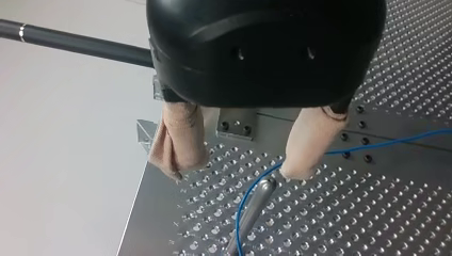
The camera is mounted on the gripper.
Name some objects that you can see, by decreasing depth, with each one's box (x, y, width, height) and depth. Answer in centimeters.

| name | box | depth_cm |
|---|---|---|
| black pole | [0, 19, 154, 48] | 51.8 |
| metal bracket | [216, 109, 41, 32] | 43.9 |
| silver metal rod | [224, 178, 52, 78] | 21.8 |

